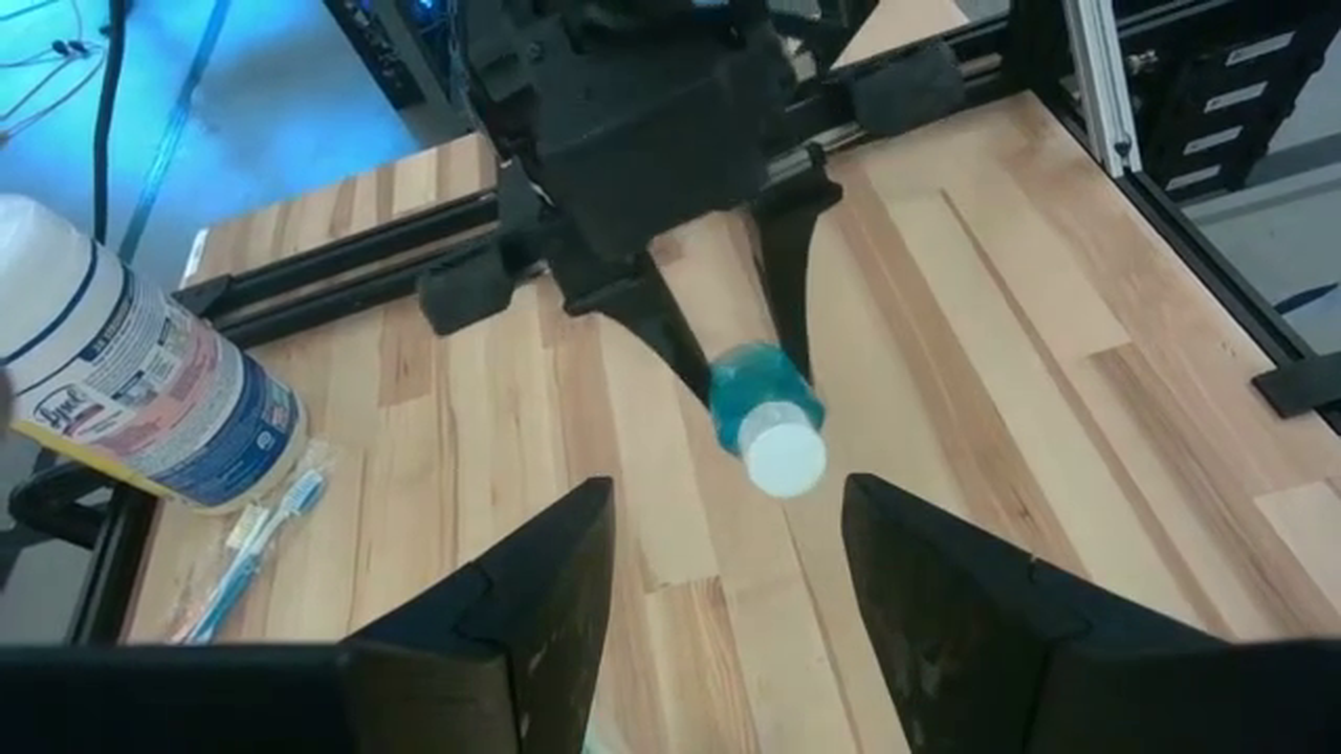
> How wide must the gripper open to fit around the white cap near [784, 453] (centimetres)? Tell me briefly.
The breadth of the white cap near [784, 453] is about 2.2 centimetres.
